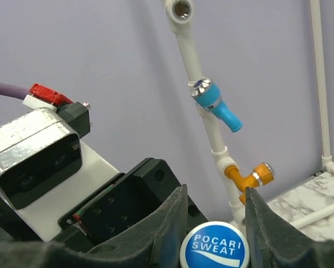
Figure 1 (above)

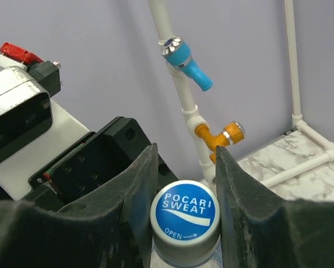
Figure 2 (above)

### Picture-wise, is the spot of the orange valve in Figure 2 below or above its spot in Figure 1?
above

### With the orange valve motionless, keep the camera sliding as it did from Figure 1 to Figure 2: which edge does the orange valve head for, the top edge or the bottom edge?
the top edge

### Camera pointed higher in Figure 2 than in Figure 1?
no

